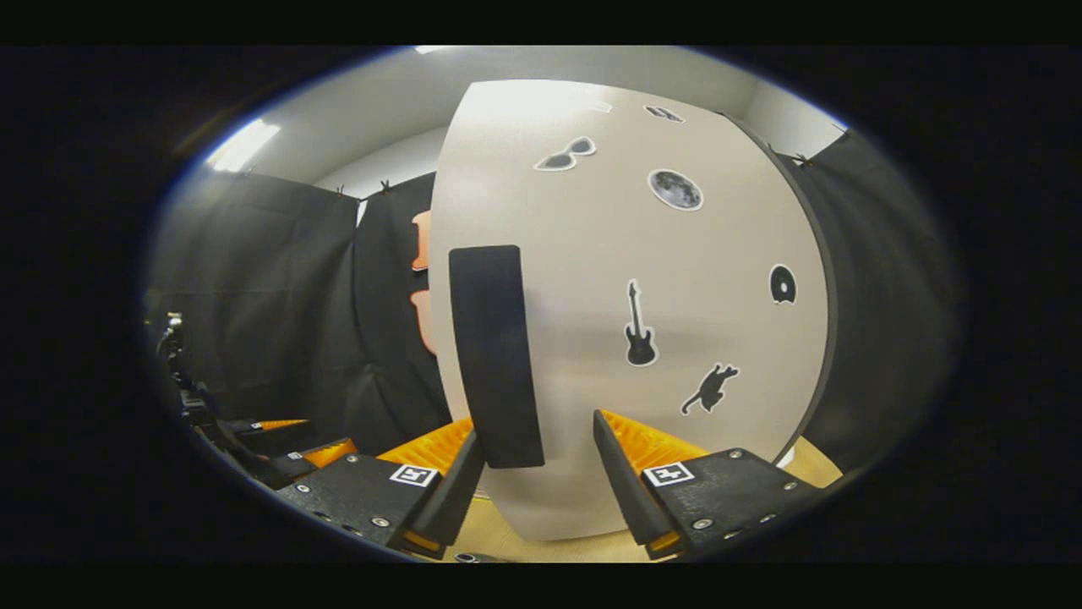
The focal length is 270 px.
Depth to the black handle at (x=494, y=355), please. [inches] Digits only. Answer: 4.6
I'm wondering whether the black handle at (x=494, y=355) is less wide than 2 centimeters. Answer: no
